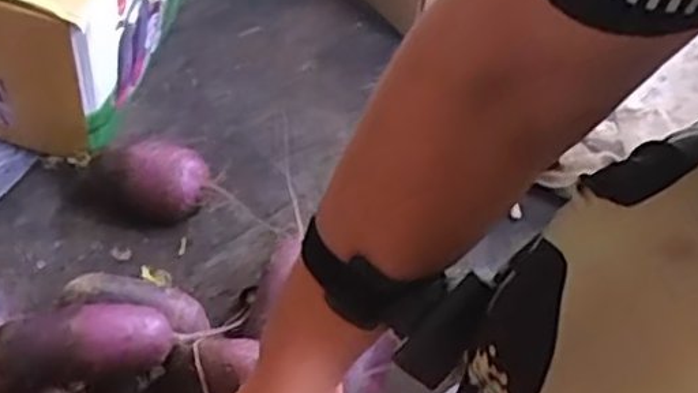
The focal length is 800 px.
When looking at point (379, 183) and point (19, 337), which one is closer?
point (379, 183)

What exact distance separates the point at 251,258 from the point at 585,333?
564 mm

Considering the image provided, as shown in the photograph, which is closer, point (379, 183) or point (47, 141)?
point (379, 183)

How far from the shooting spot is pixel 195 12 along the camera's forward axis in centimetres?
102.7

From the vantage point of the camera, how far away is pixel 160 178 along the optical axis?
31.34 inches

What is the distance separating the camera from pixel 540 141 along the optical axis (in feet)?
1.295

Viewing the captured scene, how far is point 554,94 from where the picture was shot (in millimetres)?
372

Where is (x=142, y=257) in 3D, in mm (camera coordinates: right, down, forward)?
(-213, 62, 808)

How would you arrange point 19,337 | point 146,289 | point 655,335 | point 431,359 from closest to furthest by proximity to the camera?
point 655,335 → point 431,359 → point 19,337 → point 146,289

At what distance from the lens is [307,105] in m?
0.954

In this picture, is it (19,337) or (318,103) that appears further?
(318,103)

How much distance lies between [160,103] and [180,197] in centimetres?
18.9

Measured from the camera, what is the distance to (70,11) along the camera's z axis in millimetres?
690

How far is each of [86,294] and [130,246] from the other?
0.354 ft

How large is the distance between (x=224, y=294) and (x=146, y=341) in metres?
0.145

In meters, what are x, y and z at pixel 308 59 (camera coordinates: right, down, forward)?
(-0.050, -0.168, 0.987)

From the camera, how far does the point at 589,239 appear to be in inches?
11.40

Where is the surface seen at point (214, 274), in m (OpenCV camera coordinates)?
(-0.137, 0.080, 0.803)

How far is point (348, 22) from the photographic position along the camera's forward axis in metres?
1.022

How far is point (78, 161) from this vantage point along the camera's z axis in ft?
2.791

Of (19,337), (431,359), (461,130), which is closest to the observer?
(461,130)

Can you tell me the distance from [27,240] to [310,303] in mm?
467

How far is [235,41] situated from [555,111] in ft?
2.225
